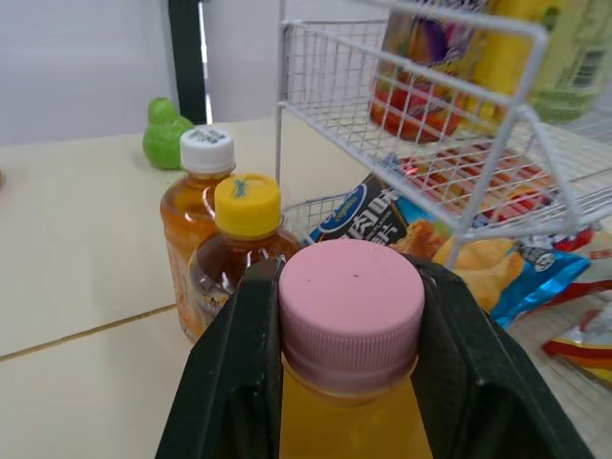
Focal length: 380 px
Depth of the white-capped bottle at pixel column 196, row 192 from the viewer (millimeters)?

213 mm

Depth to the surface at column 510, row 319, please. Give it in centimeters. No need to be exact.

22 cm

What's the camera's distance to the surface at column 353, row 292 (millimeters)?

78 mm

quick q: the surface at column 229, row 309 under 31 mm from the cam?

No

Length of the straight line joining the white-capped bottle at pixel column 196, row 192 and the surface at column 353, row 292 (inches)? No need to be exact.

6 in

